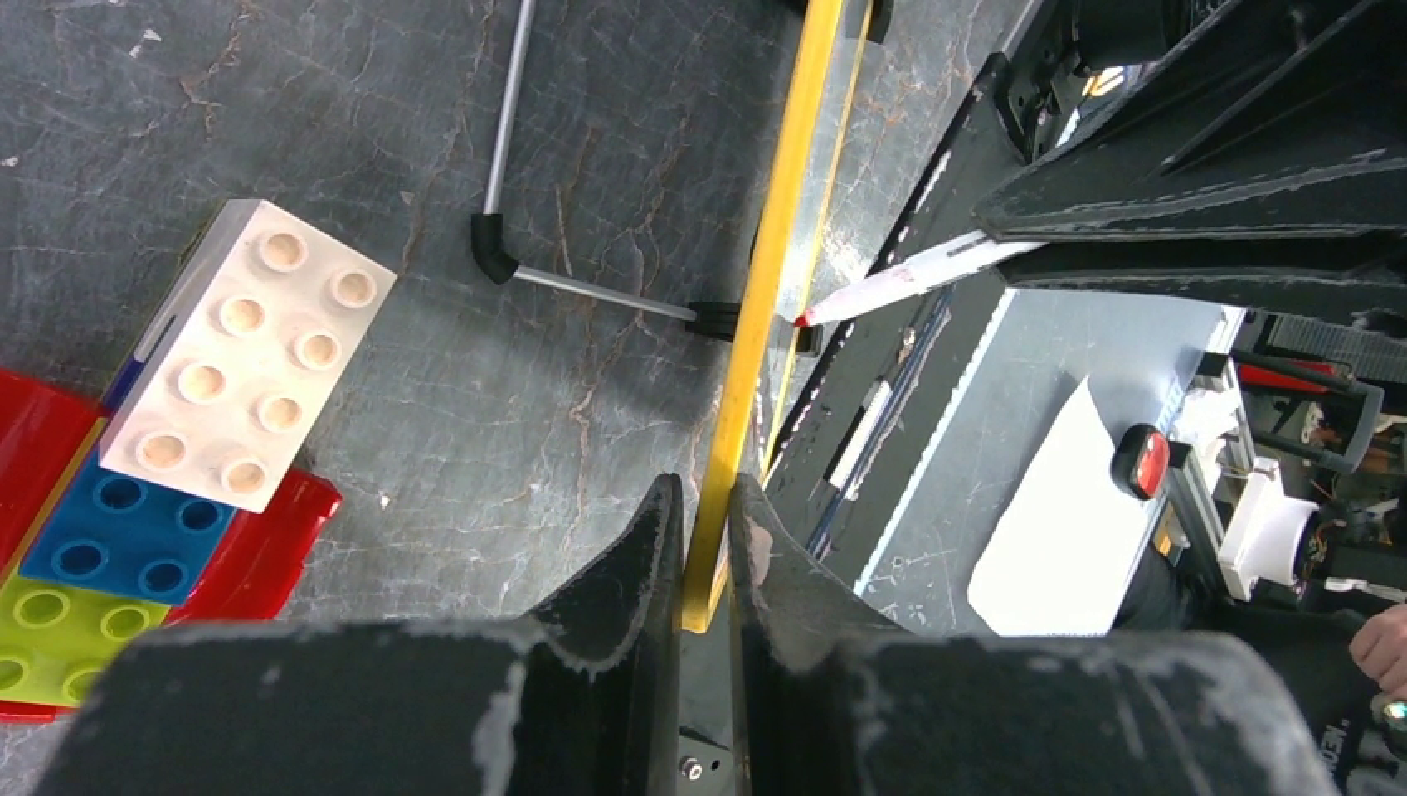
Input: how long is the white toy brick at (276, 307)
Roughly is fine.
Output: The estimated length of the white toy brick at (276, 307) is 6cm.
Input: depth from camera for the green brick at (70, 626)
Roughly is fine.
Output: By my estimate, the green brick at (70, 626) is 17cm from the camera.
Input: What's the distance to the white toy brick at (276, 307) from the camera position? Roughly is fine.
Output: The white toy brick at (276, 307) appears at a camera distance of 16cm.
